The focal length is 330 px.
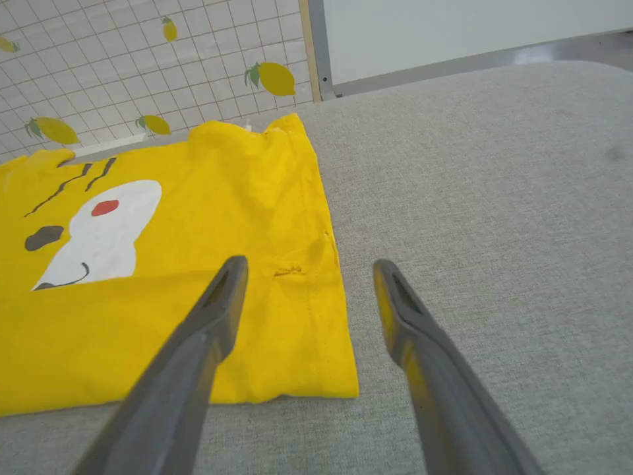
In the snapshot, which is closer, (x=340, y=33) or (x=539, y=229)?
(x=539, y=229)

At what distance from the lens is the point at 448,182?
23.7 centimetres

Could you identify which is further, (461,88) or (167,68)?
(167,68)

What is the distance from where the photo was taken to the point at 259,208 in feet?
0.76

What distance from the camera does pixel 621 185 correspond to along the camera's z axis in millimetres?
223

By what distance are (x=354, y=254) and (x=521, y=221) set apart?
107mm

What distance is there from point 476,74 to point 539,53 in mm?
936

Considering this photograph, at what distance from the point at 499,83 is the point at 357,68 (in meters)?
0.74

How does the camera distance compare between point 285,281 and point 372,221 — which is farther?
point 372,221

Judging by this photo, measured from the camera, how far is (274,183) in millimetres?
249

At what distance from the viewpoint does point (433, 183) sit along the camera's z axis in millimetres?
238

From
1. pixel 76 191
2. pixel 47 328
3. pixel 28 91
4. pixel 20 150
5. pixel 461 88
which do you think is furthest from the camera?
pixel 20 150

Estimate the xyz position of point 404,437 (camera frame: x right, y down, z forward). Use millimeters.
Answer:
(38, 85, 139)

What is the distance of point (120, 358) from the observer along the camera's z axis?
17.1 centimetres

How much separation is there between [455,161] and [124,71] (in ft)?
2.65

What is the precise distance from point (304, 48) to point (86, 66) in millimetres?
512

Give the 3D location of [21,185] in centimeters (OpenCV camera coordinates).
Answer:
(-31.1, -5.5, 31.7)

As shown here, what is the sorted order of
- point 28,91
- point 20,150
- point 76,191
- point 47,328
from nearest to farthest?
point 47,328 < point 76,191 < point 28,91 < point 20,150

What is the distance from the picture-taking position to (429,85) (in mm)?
359

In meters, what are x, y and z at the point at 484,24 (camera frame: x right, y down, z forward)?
(0.490, -0.621, 0.949)

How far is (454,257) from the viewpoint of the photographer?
0.638 ft

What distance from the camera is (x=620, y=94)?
0.30m

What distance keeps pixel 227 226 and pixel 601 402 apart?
222mm
